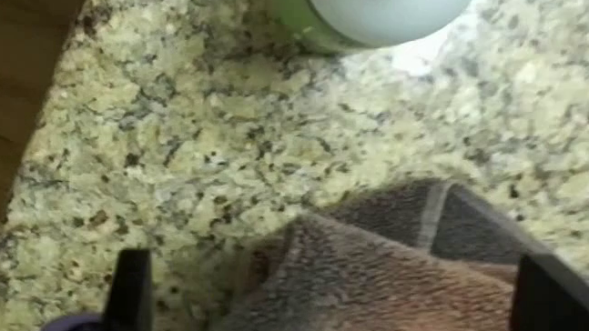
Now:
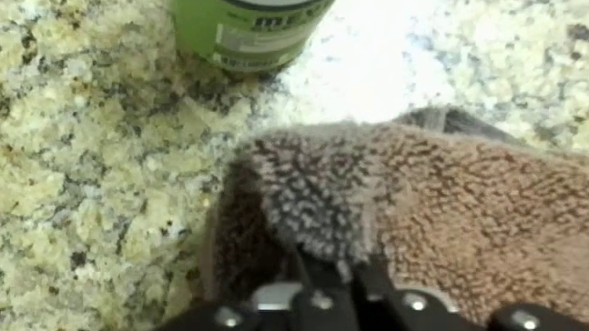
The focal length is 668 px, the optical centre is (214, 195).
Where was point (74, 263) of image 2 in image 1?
[127, 162]
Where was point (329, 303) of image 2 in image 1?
on the gripper
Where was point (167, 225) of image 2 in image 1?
[211, 154]
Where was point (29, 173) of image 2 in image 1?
[111, 77]
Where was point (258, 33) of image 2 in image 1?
[338, 44]
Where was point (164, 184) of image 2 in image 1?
[218, 120]
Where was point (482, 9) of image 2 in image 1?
[530, 55]
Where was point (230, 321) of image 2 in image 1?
on the gripper
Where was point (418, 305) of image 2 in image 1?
moved
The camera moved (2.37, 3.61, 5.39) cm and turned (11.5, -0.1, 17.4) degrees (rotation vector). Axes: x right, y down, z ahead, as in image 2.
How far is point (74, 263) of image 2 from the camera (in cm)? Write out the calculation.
Same point in image 1: (127, 162)
Lens distortion: small
Without the rotation = (127, 162) rotated by (-11.5, 0.1, -17.4) degrees = (141, 323)
Shift in x = 141 - 74 = 67 px
Pixels from centre = 141 - 214 = -73 px
Depth = (focal length * move right - pixels from centre * move ahead) / shift = (668 * 2.37 - (-73) * 5.39) / 67 = (1583.16 - (-393.47)) / 67 = 1976.63 / 67 = 29.5 cm
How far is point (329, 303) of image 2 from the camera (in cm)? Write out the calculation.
Same point in image 1: it moves with the camera, so can't triangulate
Depth: about 12.7 cm
